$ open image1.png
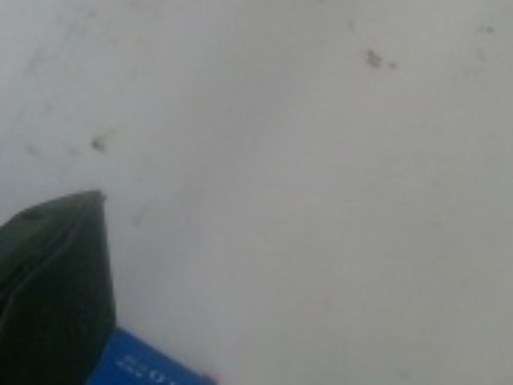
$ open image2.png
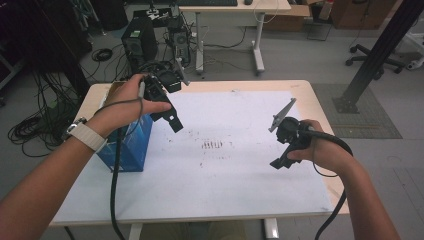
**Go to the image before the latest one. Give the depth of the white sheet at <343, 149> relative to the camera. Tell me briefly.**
It's about 31.9 cm away.

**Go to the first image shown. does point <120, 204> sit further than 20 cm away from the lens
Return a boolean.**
True

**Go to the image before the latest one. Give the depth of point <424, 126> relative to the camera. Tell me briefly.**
31.6 cm from the camera.

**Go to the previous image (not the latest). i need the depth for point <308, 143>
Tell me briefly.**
Looks like 31.9 cm.

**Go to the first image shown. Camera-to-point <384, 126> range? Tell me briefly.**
31.7 cm, roughly.

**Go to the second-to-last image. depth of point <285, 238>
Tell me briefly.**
Around 32.5 cm.

